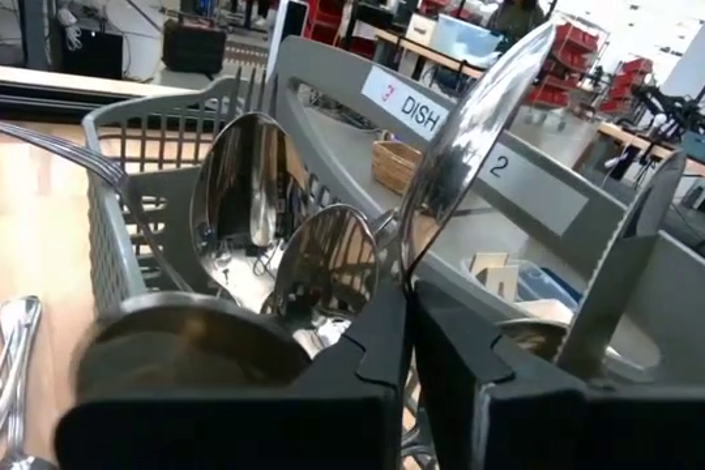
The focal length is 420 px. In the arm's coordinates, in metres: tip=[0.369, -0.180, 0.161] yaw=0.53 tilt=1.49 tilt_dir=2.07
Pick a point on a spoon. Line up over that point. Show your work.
Spoon: at (473, 118)
Where the gripper would land: (401, 303)
Gap right in the image ≈ 0.000 m
Gap up in the image ≈ 0.007 m
Image right, in the arm's axes = (cos(yaw), sin(yaw)) = (cos(0.53), sin(0.53)) = (0.863, 0.506)
Image up, in the arm's axes = (-sin(yaw), cos(yaw)) = (-0.506, 0.863)
Move = gap right * image right + gap up * image up = 0.000 * (0.863, 0.506) + 0.007 * (-0.506, 0.863) = (-0.004, 0.006) m
New position = tip + move = (0.369, -0.180) + (-0.004, 0.006) = (0.365, -0.174) m
Distance to move = sqrt((-0.004)^2 + 0.006^2) = 0.007 m
Lined up already (within 0.02 m)? 0.007 < 0.02, so yes
